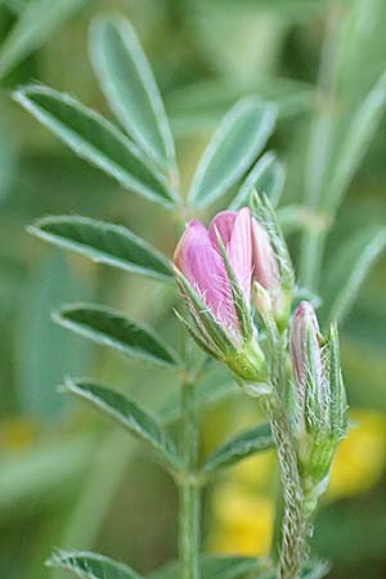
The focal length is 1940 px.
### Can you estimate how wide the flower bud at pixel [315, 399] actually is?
0.3 centimetres

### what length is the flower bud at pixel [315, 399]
1.4 centimetres

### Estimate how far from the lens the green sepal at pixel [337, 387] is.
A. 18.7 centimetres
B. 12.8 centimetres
B

